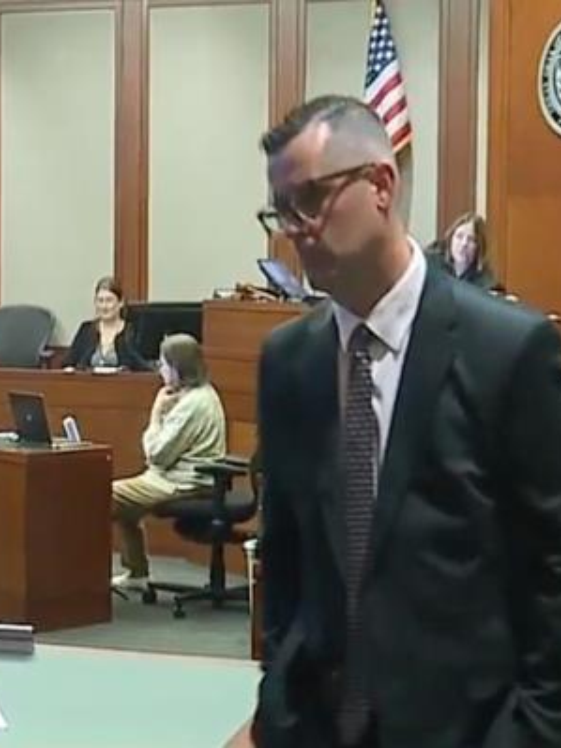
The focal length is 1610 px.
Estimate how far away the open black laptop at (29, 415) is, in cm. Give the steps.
Edges: (25, 392), (35, 445)
True size ~ 22.2 cm
Size in the image = sqrt((35 - 25)**2 + (445 - 392)**2) = 54 px
Distance from the camera = focal length * true size / size in the image = 1610 * 22.2 / 54 = 661.9 cm
